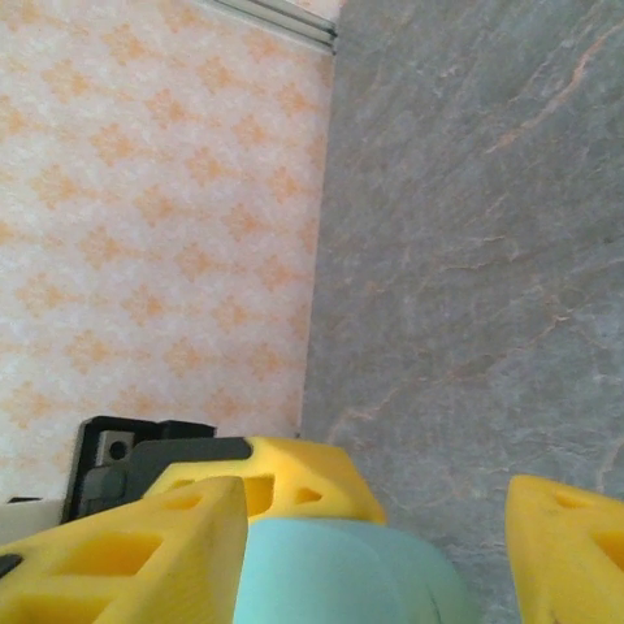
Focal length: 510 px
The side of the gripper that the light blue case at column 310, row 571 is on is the left.
